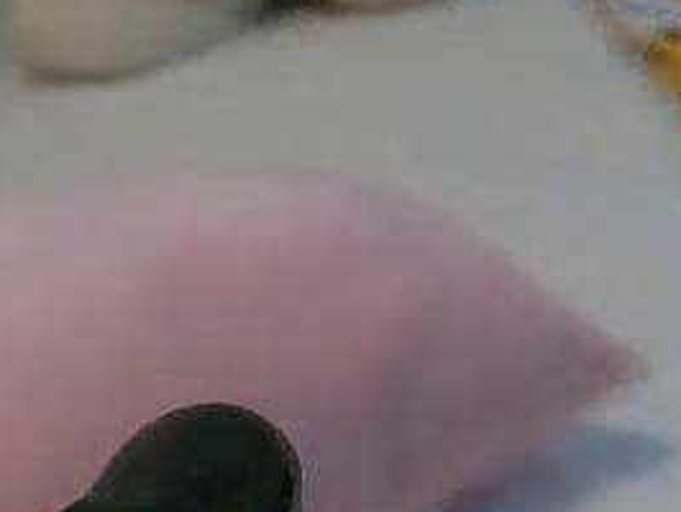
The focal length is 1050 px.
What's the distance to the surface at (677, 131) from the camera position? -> roughly 64.9 cm
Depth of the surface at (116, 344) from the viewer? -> roughly 27.1 cm
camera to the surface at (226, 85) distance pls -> roughly 96.4 cm
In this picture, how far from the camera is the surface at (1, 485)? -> roughly 24.4 cm
